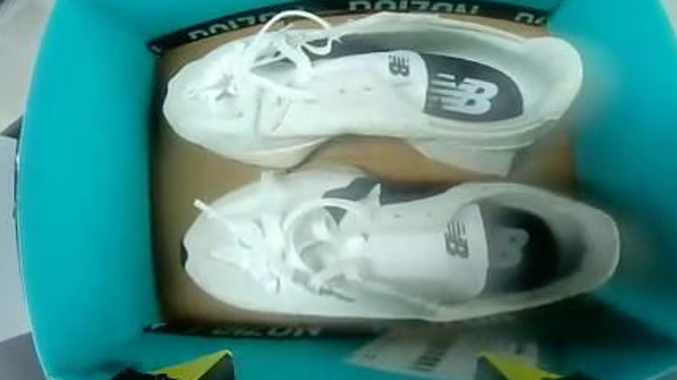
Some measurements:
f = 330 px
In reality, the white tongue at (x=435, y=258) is 1.8 inches wide.
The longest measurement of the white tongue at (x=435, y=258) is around 2.7 inches.
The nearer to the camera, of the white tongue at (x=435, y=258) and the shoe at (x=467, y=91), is the white tongue.
